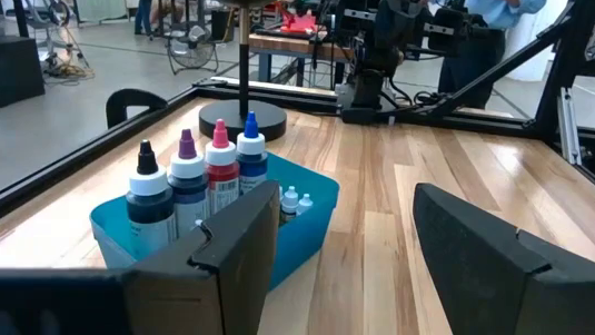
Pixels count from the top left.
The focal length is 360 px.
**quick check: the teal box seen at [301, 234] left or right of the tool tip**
Left.

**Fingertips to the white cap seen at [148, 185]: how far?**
216mm.

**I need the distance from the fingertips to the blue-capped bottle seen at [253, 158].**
260mm.

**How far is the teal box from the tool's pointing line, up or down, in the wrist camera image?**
130mm down.

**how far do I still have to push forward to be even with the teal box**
169mm.

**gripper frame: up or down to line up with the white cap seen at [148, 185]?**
Down.

